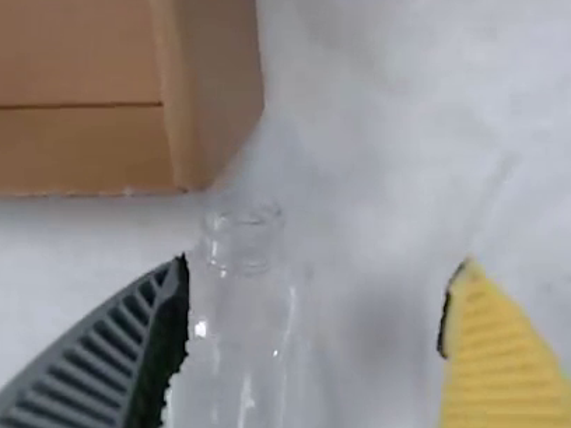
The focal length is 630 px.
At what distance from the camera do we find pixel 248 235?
0.591 feet

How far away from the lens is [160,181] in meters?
0.11

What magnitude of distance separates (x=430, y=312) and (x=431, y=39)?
74 millimetres

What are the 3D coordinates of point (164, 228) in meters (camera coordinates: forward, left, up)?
(0.185, 0.036, -0.004)

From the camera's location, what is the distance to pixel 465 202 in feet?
0.54

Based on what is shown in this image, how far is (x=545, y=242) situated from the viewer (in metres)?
0.16

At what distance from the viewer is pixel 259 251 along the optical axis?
0.18m

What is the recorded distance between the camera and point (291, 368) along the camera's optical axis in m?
0.20

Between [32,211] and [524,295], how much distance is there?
0.469 feet

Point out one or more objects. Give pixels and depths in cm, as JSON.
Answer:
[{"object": "bottle", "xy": [237, 367], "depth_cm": 20.0}]

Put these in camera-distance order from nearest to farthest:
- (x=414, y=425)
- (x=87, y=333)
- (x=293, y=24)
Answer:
1. (x=87, y=333)
2. (x=293, y=24)
3. (x=414, y=425)

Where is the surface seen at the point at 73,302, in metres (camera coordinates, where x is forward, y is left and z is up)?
(0.202, 0.069, -0.029)

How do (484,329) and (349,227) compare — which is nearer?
(484,329)

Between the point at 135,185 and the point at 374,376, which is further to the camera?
the point at 374,376

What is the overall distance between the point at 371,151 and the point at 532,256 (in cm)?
4.8

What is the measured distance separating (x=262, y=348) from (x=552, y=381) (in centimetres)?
10.9

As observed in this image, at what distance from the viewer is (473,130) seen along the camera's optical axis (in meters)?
0.16

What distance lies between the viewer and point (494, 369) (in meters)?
0.10
